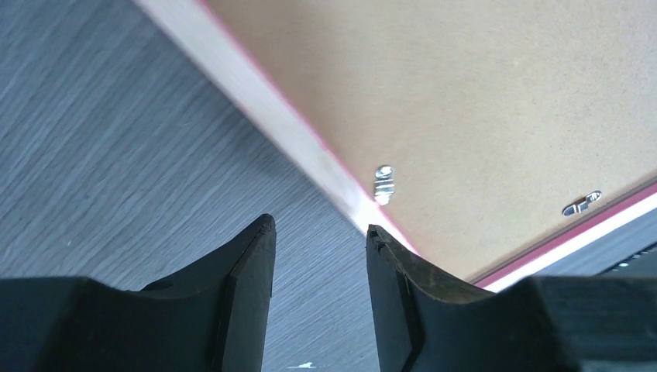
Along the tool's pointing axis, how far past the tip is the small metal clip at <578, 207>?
Something like 0.047m.

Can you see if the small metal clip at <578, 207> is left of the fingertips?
nope

